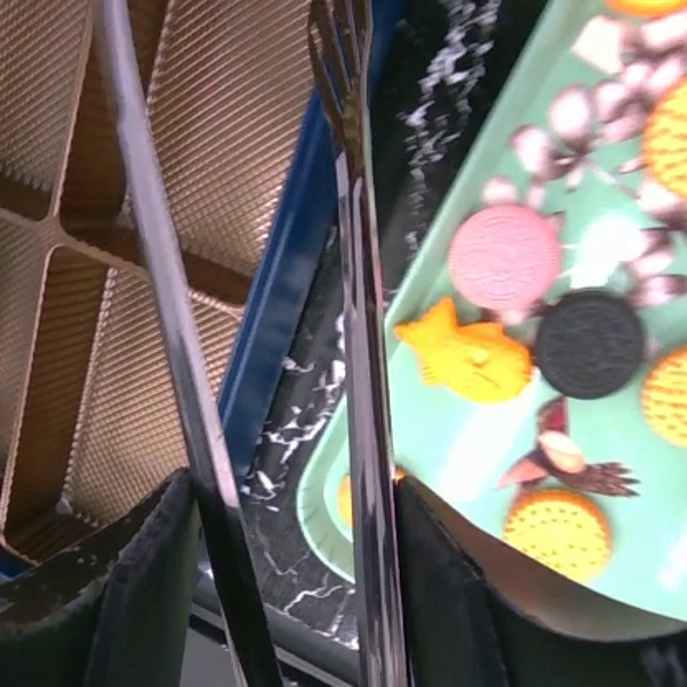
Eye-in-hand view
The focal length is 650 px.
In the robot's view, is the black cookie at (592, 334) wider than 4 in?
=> no
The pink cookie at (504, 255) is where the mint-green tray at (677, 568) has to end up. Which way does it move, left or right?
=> left
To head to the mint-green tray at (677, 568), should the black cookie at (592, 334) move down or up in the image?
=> down
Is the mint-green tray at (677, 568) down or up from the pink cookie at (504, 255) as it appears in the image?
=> down
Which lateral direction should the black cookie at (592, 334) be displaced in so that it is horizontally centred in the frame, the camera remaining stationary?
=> left
